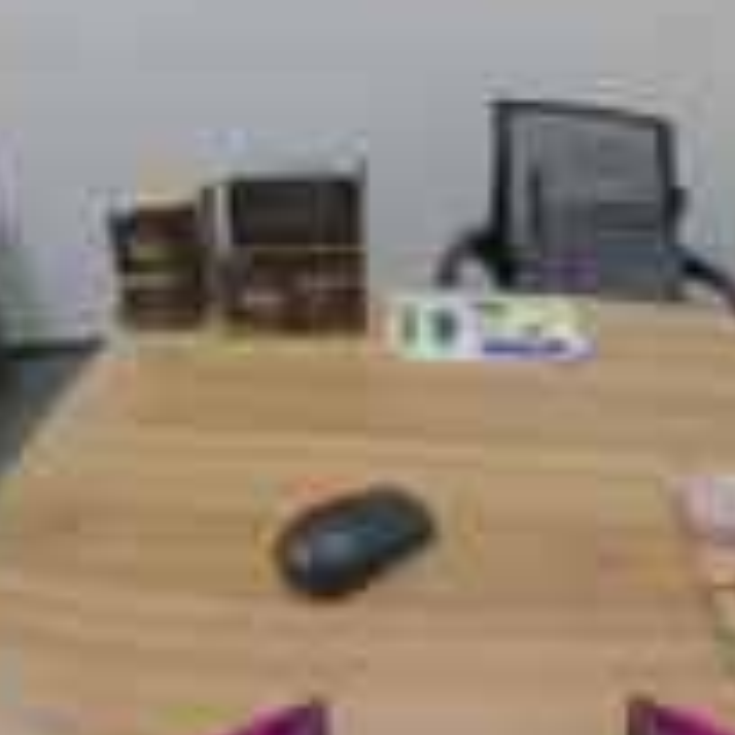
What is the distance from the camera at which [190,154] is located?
1799 millimetres

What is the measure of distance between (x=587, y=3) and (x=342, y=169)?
4.306ft

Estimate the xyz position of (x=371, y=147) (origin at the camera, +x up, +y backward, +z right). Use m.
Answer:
(0.632, -1.737, -0.010)

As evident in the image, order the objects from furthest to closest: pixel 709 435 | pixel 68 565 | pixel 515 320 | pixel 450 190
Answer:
pixel 450 190
pixel 515 320
pixel 709 435
pixel 68 565

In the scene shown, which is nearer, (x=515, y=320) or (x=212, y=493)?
(x=212, y=493)

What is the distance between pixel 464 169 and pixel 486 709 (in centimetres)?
163.8

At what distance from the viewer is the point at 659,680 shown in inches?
11.79

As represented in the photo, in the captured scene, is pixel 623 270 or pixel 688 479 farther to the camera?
pixel 623 270

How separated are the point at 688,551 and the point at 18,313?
93.21 inches

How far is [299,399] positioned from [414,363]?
0.118 metres

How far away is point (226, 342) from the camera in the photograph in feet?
2.143

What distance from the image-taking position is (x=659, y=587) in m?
0.358

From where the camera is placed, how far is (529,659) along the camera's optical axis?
1.059 feet

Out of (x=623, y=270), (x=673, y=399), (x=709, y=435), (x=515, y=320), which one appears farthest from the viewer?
(x=623, y=270)

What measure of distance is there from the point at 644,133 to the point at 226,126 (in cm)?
114.7

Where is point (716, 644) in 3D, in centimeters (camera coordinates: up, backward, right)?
(-16.5, -31.4, 21.0)

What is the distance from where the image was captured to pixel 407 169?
1758 mm

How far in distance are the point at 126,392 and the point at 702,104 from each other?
1678 mm

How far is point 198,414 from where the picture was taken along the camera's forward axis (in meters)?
0.546

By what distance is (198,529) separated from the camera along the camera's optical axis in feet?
1.401

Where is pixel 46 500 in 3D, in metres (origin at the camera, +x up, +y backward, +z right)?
(-0.095, -0.458, -0.266)

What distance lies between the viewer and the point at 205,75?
1.667 metres
